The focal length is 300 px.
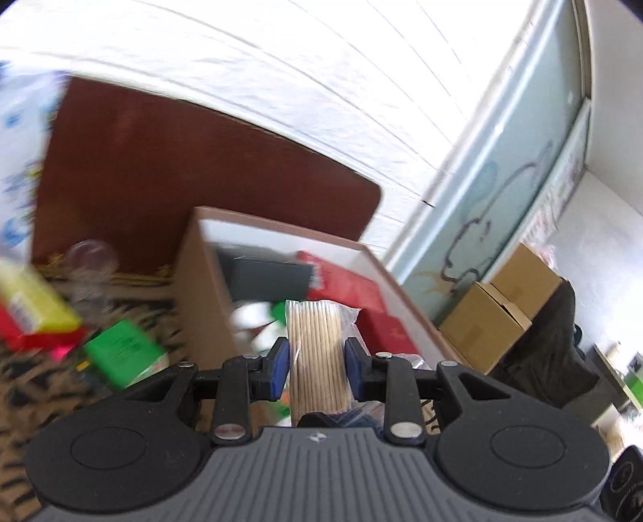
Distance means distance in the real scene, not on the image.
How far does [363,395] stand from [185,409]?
0.060 meters

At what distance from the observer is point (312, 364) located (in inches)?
5.66

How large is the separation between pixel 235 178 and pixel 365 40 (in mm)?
279

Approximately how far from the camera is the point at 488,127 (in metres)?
0.583

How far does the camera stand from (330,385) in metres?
0.139

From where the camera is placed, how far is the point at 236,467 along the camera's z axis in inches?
1.85

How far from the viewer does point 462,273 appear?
1121mm

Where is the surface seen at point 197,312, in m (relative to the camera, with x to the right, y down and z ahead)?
(-0.118, 0.041, 0.279)

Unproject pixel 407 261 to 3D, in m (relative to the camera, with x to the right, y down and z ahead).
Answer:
(0.233, -0.026, 0.743)

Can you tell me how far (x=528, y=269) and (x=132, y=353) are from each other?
5.325 feet

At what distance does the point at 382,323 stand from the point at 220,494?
341mm

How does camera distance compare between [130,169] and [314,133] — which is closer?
[130,169]

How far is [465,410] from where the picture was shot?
63 millimetres

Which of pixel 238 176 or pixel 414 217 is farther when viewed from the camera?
pixel 414 217

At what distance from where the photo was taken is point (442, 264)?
932mm

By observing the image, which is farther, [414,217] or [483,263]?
[483,263]

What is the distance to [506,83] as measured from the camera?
0.519 metres

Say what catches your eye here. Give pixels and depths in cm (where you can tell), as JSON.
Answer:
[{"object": "yellow box", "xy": [36, 304]}, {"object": "open cardboard box", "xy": [200, 281], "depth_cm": 27.9}, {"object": "green box", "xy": [120, 349], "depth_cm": 23.8}, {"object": "brown board", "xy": [200, 160], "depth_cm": 30.0}]
